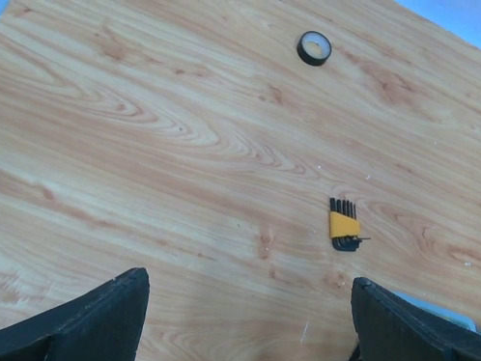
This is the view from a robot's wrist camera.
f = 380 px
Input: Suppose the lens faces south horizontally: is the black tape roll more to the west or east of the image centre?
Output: west
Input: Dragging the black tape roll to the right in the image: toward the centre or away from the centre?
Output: away from the centre
